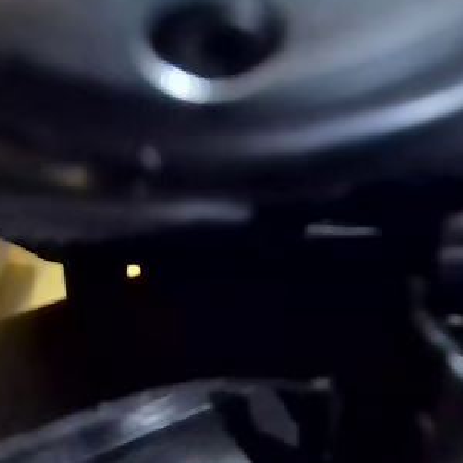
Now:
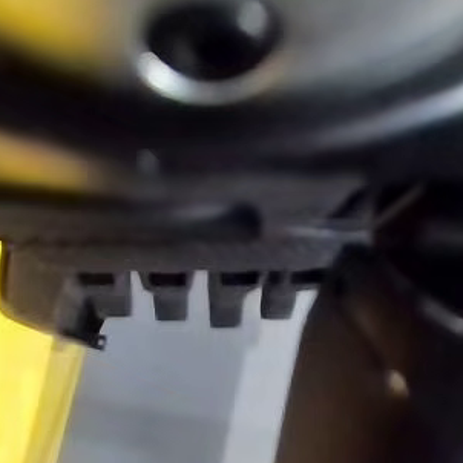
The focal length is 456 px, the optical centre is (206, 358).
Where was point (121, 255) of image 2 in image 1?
on the gripper
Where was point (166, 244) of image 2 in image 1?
on the gripper
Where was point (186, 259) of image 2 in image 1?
on the gripper
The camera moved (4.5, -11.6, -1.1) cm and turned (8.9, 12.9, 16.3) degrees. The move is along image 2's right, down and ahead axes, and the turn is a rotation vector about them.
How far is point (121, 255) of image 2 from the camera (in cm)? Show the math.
Match in image 1: it moves with the camera, so can't triangulate
Depth ≈ 6.2 cm
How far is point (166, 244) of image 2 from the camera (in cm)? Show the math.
Match in image 1: it moves with the camera, so can't triangulate
Depth ≈ 5.8 cm
